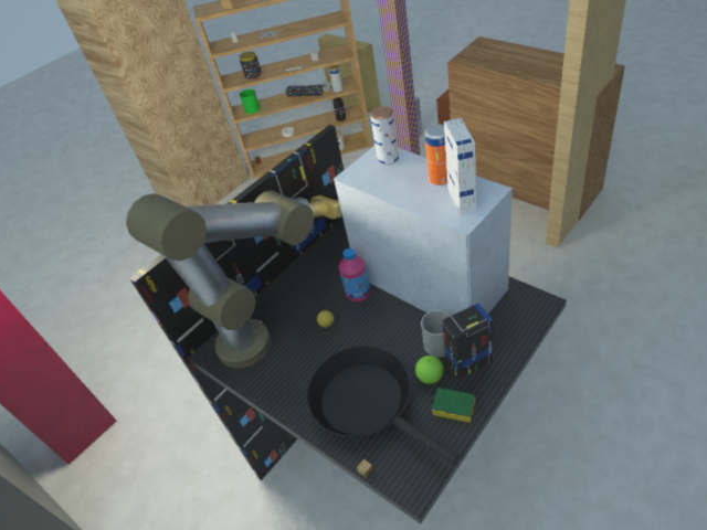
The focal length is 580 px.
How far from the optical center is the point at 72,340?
8.710ft

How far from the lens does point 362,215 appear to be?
4.664 ft

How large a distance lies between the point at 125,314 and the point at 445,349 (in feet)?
6.049

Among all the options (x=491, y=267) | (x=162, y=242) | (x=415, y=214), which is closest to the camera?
(x=162, y=242)

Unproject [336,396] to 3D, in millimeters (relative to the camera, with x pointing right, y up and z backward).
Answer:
(-39, -310, -1374)

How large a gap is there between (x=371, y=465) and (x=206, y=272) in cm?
54.0

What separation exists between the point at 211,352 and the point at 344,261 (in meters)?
0.417

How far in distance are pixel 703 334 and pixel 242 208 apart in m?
1.814

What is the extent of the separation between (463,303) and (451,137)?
0.411m

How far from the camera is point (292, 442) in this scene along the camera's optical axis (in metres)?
2.100

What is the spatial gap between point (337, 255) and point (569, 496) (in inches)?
41.86

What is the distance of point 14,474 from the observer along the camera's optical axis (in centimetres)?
184.8

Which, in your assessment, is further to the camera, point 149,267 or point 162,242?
point 149,267

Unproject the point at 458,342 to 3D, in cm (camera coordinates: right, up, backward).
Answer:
(23.1, -17.0, -125.9)

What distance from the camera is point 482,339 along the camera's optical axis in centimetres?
129.0

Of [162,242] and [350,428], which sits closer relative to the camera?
[162,242]

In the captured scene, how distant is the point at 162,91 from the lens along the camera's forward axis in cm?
270.4

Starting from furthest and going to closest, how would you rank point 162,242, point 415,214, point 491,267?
point 491,267, point 415,214, point 162,242

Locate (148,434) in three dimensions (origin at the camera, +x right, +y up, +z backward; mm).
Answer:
(-765, -636, -2247)

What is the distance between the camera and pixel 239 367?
58.24 inches

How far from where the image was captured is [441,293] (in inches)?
55.32

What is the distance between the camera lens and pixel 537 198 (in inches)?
107.72
